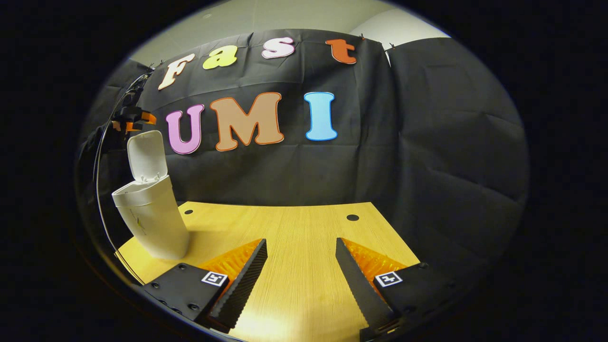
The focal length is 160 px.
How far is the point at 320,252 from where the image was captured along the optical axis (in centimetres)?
41.7

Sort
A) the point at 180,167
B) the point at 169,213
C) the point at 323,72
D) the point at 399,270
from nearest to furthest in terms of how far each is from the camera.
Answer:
1. the point at 399,270
2. the point at 169,213
3. the point at 323,72
4. the point at 180,167

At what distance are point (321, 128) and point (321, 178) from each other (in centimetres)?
27.5

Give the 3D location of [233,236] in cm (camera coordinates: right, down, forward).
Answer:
(-23.2, 20.6, 49.7)

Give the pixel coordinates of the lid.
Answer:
(146,156)

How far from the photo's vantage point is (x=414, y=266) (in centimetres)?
6.9

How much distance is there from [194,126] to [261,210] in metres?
0.613

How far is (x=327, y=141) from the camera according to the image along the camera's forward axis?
0.700 meters

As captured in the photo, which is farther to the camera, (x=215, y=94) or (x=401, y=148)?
(x=401, y=148)

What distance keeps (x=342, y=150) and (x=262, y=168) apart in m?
0.393

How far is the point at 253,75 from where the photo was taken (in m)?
0.574

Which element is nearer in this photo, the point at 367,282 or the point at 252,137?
the point at 367,282

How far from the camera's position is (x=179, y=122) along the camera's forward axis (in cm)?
61.0

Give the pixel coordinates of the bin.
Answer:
(152, 218)

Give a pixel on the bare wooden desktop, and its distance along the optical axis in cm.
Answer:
(294,228), 55.9 cm

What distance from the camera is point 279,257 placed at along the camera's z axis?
40.3 cm

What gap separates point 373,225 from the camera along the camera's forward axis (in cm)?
53.2

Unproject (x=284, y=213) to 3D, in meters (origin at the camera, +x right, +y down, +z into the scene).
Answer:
(-0.063, 0.138, 0.679)

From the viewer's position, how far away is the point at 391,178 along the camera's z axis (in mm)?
776

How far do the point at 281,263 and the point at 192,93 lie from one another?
1.003 meters
